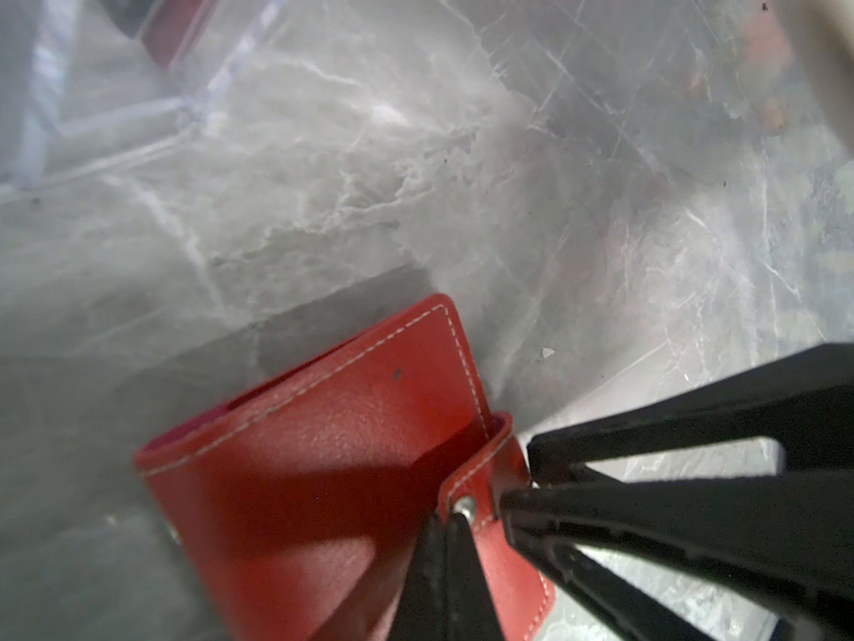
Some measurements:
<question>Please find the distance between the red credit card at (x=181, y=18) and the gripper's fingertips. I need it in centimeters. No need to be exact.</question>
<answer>13</answer>
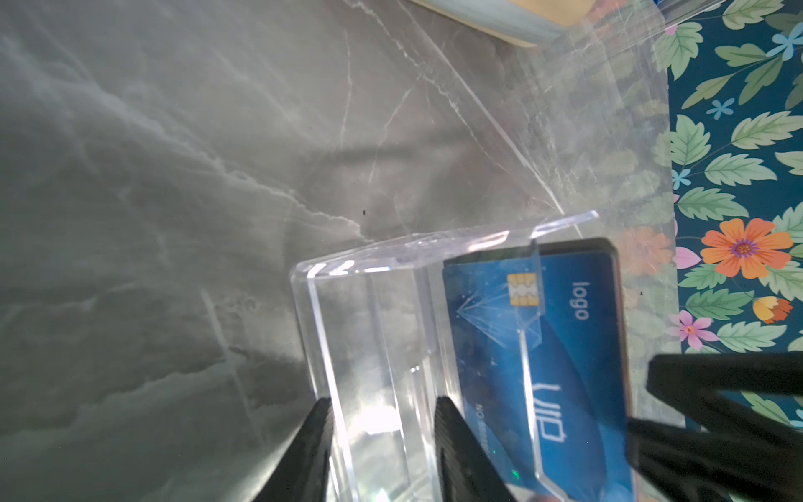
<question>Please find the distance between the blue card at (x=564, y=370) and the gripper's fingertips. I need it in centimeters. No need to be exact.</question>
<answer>6</answer>
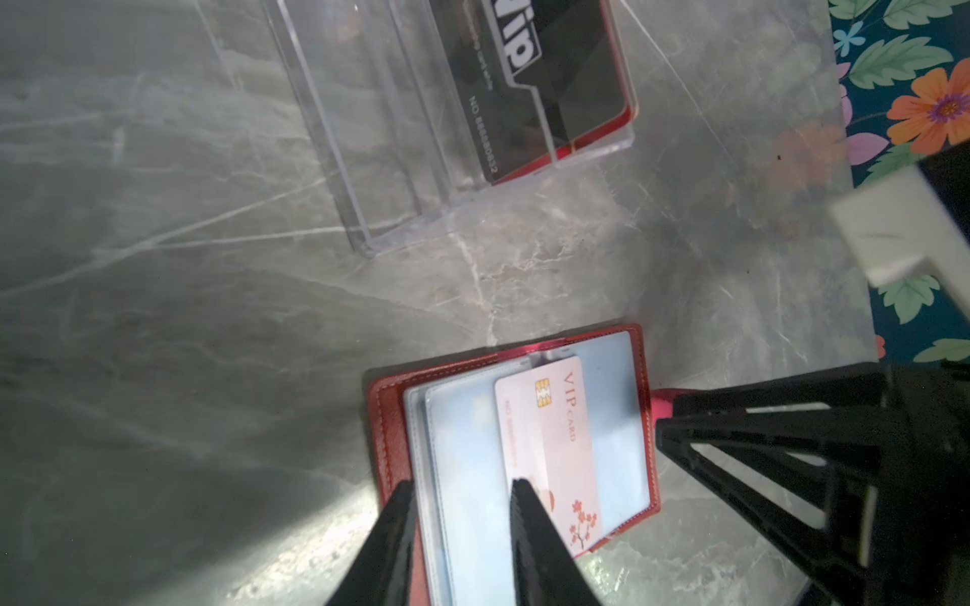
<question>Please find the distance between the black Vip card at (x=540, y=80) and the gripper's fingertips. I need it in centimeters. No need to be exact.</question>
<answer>13</answer>
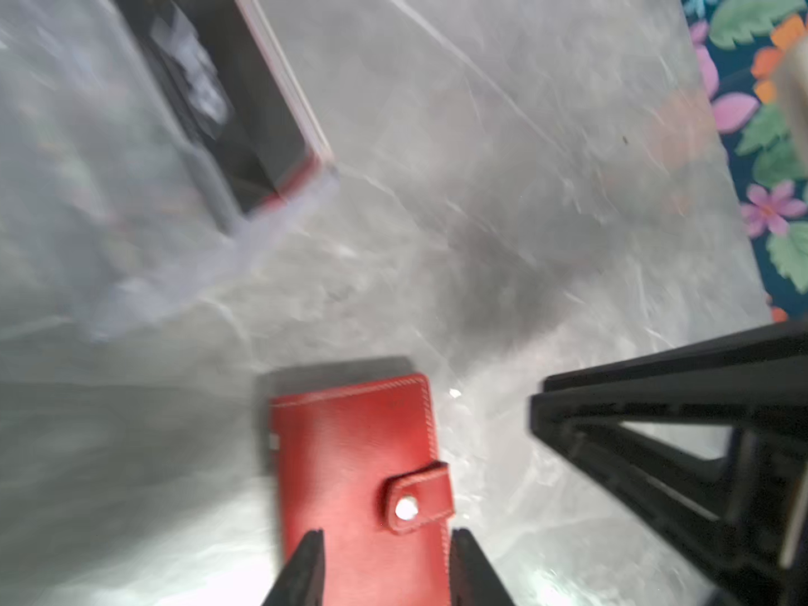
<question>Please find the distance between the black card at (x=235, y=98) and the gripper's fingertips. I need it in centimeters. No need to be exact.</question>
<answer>13</answer>
